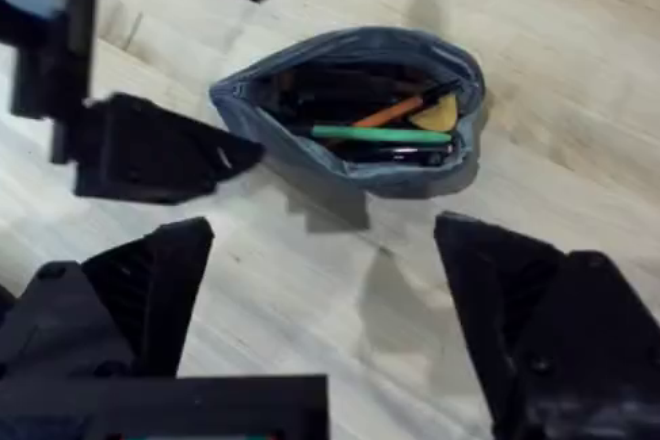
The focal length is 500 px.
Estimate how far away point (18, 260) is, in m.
0.540
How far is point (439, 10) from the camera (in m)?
0.446
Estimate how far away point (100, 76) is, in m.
0.539
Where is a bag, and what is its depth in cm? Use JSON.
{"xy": [418, 50], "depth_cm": 37.1}
